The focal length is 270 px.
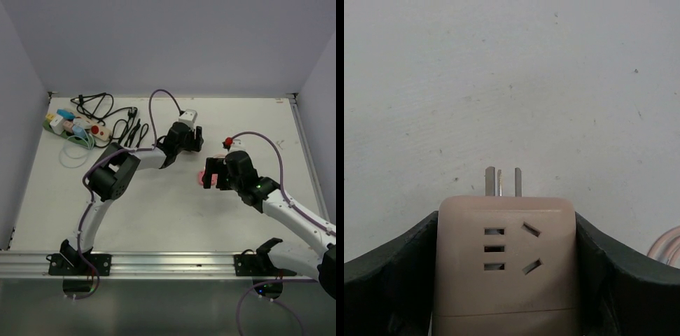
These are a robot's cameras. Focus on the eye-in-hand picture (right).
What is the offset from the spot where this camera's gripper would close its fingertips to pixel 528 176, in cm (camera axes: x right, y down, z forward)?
(1.3, -2.0, 3.0)

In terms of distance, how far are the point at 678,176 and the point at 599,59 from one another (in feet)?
0.372

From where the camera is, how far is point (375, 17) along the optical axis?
188 millimetres

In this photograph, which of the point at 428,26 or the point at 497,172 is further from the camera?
the point at 428,26

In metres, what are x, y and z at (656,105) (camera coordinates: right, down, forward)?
(0.121, -0.052, 0.224)

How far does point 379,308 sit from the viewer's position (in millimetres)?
74

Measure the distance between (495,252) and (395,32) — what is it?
170 millimetres

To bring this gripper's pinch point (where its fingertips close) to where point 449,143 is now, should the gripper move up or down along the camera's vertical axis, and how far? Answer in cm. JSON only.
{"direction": "up", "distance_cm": 4.1}

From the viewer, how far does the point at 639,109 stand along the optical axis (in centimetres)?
21.8

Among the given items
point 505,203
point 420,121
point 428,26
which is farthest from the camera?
point 428,26

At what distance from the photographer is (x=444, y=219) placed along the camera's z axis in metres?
0.101

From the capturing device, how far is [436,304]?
95mm

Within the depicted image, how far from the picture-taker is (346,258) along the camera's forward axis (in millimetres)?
142

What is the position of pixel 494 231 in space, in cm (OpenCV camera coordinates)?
(-0.6, 2.3, 10.1)

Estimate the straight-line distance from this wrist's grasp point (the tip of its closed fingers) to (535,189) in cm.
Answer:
3.5

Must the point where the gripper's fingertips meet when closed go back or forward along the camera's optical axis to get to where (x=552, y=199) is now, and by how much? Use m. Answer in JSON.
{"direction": "back", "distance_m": 0.038}

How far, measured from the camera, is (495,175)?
0.173m

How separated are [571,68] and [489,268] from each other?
0.173m

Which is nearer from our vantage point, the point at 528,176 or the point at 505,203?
the point at 505,203

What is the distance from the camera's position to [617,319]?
0.074 meters

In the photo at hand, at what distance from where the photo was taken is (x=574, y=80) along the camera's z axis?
0.211m

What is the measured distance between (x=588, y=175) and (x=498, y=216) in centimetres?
10.5

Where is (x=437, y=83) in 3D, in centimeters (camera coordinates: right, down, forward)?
(-5.0, -5.6, 18.4)

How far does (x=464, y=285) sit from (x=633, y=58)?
0.232 metres

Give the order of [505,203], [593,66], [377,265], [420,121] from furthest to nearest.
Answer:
[593,66], [420,121], [505,203], [377,265]

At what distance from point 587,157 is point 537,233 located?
0.341 ft
